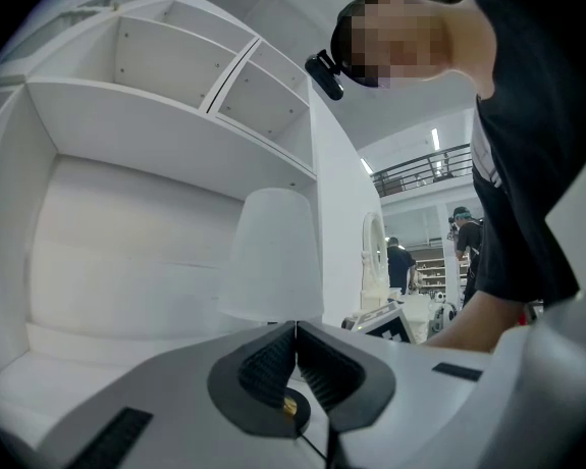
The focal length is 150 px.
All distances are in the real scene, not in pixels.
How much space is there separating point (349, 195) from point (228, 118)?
1060mm

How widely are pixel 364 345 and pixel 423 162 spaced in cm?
513.4

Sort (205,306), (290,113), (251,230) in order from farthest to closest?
(290,113)
(205,306)
(251,230)

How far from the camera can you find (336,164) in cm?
108.9

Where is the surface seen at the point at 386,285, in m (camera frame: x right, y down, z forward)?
(0.947, 0.511, 1.355)

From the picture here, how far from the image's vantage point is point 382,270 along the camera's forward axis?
1392mm

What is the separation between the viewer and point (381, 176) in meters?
3.92

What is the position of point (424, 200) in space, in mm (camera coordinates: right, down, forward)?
(2966, -814, 2827)

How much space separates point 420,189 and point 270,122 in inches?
150.18

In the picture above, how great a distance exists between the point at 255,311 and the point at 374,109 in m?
5.89

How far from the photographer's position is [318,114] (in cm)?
108.2

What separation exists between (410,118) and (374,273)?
17.914 ft

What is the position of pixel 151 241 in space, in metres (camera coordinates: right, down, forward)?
(-0.356, 0.012, 0.306)

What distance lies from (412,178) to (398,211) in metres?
1.16

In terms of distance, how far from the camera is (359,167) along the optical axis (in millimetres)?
1511

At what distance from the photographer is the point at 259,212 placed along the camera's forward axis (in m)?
0.20

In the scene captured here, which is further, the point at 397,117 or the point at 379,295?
the point at 397,117

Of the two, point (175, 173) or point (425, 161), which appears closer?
point (175, 173)

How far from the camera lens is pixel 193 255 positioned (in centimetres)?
37.9

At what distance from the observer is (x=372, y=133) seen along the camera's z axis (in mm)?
4264

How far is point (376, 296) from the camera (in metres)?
0.96

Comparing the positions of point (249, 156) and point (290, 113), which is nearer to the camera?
point (249, 156)

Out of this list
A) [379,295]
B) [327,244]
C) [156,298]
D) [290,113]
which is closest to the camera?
[156,298]
